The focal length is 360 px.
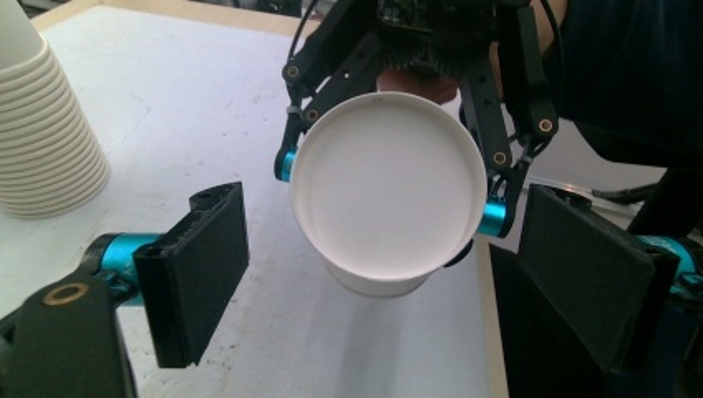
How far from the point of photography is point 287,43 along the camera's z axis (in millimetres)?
471

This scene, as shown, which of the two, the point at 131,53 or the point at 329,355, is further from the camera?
the point at 131,53

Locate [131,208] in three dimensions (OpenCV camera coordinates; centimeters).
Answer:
(-15.9, 0.7, 25.8)

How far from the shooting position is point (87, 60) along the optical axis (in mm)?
391

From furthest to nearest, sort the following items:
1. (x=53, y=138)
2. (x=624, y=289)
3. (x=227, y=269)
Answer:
(x=53, y=138)
(x=227, y=269)
(x=624, y=289)

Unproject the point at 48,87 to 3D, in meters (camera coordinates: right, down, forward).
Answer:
(-0.179, -0.066, 0.211)

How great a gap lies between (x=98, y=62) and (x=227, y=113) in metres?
0.177

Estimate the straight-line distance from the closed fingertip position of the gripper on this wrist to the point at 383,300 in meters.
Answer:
0.129

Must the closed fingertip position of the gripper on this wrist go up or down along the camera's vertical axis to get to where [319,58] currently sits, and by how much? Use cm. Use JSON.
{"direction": "up", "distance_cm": 7.0}

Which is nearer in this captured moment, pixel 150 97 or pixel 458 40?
pixel 458 40

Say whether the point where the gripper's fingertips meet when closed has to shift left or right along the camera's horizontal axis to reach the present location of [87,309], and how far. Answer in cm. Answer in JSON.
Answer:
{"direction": "left", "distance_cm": 5.3}

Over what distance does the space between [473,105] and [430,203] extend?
0.231ft

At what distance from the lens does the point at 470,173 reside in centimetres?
10.3

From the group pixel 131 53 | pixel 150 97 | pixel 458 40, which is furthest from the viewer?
pixel 131 53

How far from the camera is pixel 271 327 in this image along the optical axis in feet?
0.686

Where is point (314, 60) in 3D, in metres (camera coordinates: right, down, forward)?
(-0.017, -0.061, 0.159)

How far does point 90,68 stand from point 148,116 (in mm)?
119

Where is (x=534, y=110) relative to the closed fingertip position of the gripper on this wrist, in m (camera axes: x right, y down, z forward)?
(0.066, -0.044, 0.034)

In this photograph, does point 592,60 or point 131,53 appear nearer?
point 592,60

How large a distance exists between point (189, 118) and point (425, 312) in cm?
27.2

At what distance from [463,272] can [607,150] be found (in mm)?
184

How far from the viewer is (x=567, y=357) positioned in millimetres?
316

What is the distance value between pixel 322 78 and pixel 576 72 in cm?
16.7

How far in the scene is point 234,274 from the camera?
0.096 m

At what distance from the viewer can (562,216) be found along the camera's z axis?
0.087m

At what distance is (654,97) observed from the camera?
0.228 meters

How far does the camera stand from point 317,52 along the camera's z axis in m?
0.158
